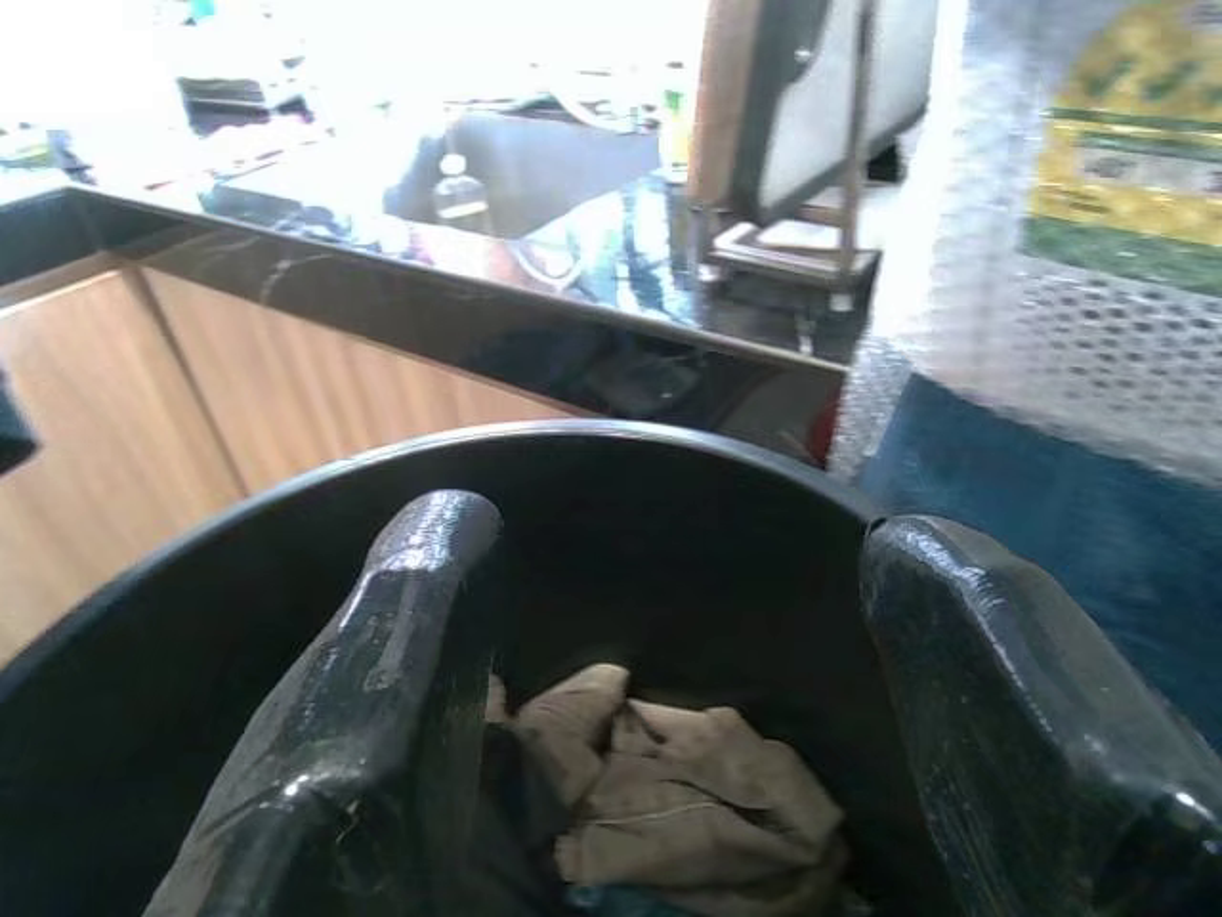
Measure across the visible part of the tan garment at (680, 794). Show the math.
Actual size ≈ 12.6 cm
Endpoints: (543, 762), (835, 832)
Apparent size = √((835 − 543)² + (832 − 762)²) = 300 px
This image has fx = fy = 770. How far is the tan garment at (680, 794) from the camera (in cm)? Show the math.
Depth = focal length × actual size ÷ apparent size = 770 × 12.6 ÷ 300 = 32.3 cm
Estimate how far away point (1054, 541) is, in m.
0.317
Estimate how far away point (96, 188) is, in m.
1.061
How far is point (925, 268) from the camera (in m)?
0.306
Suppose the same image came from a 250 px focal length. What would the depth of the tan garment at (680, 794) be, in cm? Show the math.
Depth = focal length × actual size ÷ apparent size = 250 × 12.6 ÷ 300 = 10.5 cm
